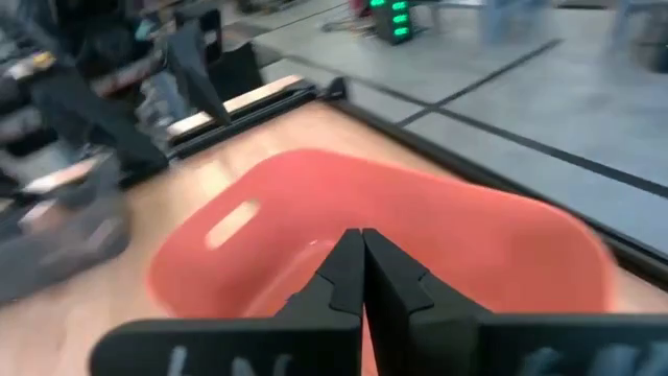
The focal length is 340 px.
What's the camera depth reading for the surface at [351, 24]?

3.96 m.

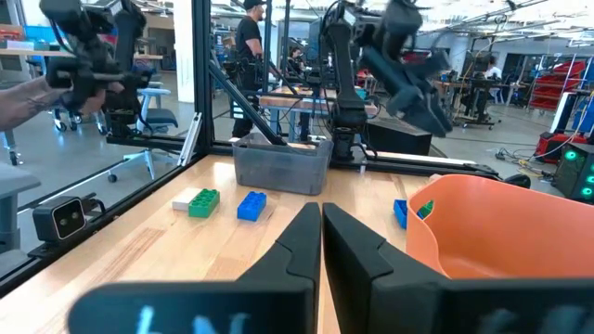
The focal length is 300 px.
What's the camera depth reading for the surface at [538, 276]?

0.34 m.

